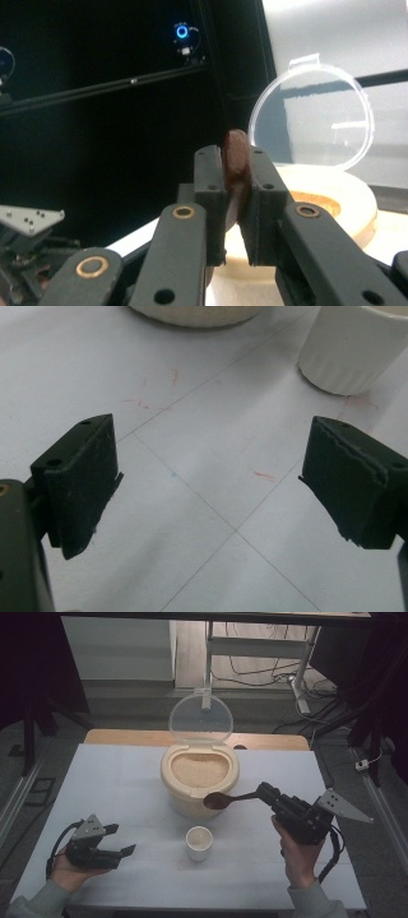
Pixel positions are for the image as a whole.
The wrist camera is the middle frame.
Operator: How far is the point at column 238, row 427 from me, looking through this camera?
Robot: Looks like 0.198 m.
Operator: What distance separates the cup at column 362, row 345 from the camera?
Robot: The cup at column 362, row 345 sits about 0.181 m away.
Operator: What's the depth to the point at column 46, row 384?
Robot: Approximately 0.199 m.
